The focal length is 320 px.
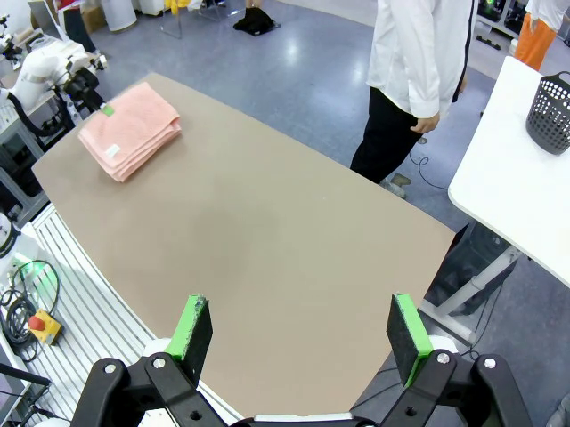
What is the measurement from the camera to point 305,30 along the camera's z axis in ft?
9.71

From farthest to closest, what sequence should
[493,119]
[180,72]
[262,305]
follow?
[180,72] > [493,119] > [262,305]

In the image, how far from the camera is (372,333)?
58.3cm

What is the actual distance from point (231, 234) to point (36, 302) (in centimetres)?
69.2

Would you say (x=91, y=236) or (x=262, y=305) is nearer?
(x=262, y=305)

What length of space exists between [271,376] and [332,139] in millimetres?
1764

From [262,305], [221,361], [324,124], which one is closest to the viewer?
[221,361]

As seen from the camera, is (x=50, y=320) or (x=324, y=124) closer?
(x=50, y=320)

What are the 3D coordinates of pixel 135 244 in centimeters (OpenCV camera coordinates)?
(-35.9, 6.3, 69.9)

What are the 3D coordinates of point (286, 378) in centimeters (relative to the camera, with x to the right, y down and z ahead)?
(-0.3, 29.7, 54.2)

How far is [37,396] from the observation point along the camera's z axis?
58.0cm

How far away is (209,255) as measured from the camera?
0.68m

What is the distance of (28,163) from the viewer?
183.1 cm

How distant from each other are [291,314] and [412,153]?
1.74 m

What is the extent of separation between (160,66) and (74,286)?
260.3 cm

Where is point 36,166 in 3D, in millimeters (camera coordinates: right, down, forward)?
(-875, -177, 862)

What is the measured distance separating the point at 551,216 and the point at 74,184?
1.42 metres

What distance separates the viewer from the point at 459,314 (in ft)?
4.67

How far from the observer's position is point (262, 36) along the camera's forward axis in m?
2.89

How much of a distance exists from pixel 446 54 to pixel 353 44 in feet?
7.88

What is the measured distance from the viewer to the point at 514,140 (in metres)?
0.88

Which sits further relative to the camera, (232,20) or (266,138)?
(232,20)

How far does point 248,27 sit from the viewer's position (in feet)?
9.49
